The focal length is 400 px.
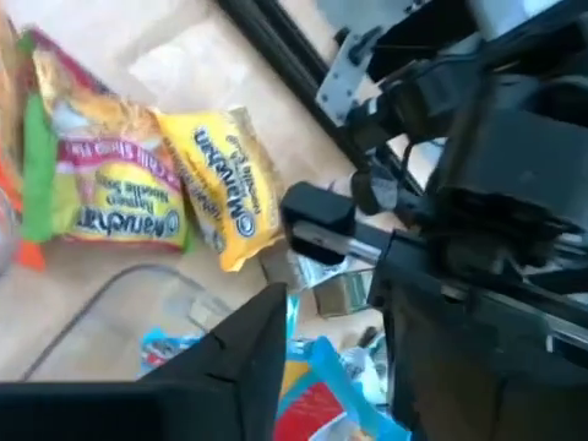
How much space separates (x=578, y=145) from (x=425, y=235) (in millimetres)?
72

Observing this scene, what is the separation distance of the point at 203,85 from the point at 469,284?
314mm

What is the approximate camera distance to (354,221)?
20.0 centimetres

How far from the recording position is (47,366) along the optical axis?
24.3cm

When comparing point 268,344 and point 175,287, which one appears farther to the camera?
point 175,287

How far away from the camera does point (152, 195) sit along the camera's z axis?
0.897 feet

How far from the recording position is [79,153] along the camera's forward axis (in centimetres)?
21.8

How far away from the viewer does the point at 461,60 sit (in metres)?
0.42

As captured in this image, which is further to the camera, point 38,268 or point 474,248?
point 38,268

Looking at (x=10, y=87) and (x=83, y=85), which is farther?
(x=83, y=85)

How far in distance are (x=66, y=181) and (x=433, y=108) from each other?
370mm

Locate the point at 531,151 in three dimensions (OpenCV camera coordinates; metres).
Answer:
(0.086, -0.025, 0.142)

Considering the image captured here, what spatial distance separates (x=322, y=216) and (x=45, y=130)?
14.8cm

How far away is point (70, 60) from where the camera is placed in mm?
240

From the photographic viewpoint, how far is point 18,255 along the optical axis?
0.24 metres

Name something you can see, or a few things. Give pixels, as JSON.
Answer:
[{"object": "packet", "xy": [316, 382]}]

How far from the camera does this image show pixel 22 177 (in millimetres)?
186

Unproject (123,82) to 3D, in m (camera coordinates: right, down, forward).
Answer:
(-0.141, -0.114, 0.329)
